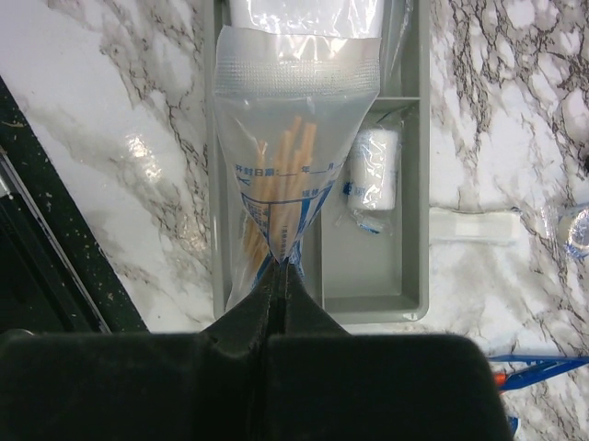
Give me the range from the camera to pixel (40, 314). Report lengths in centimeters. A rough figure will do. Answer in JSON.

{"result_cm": 26}

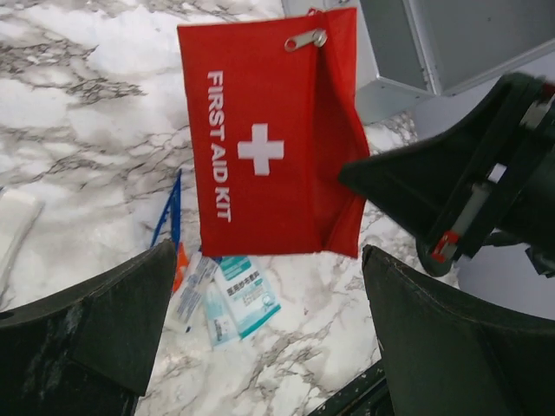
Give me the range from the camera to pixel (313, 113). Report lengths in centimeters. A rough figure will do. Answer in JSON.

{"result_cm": 24}

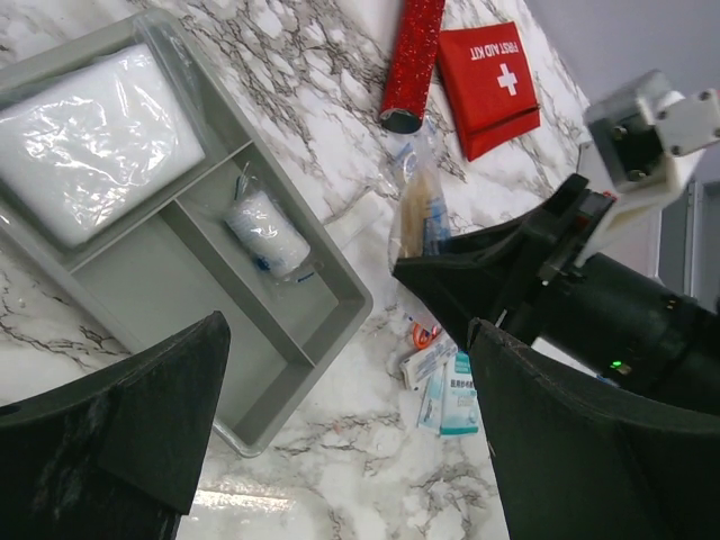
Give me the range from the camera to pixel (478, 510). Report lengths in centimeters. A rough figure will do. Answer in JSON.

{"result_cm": 46}

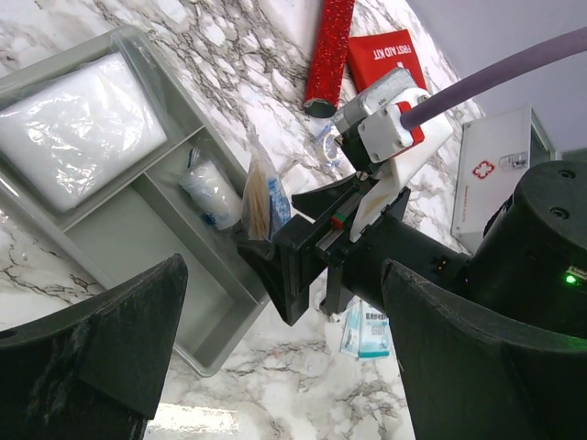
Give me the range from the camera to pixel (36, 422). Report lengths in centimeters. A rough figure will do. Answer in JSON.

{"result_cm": 7}

